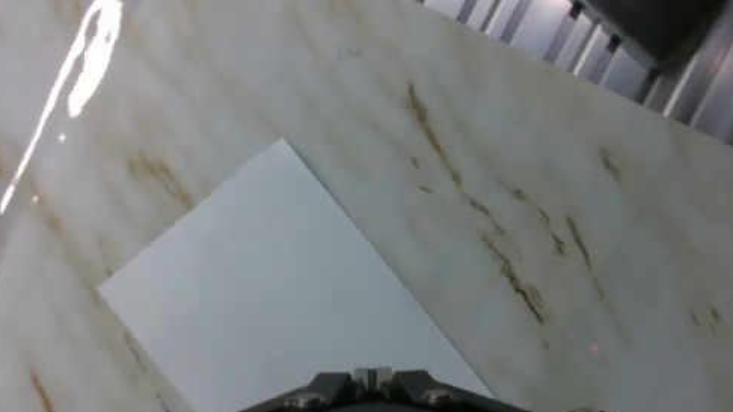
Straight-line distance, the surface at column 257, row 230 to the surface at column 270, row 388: 5 inches.
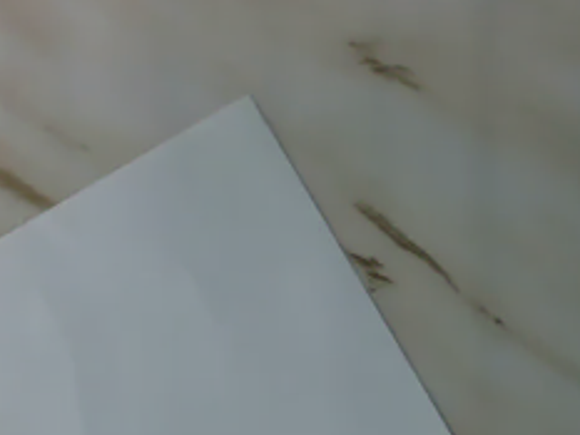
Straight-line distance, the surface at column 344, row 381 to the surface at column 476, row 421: 2 inches.
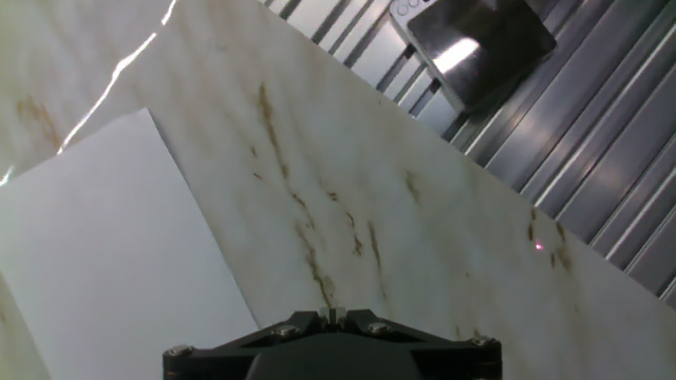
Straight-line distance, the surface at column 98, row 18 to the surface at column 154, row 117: 5 inches.
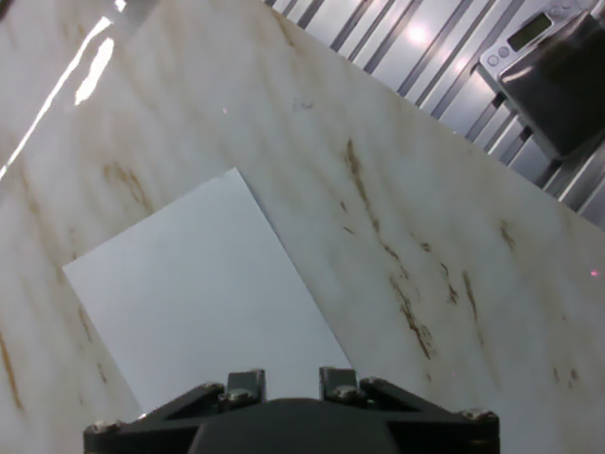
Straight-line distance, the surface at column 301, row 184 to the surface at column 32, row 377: 14 inches.
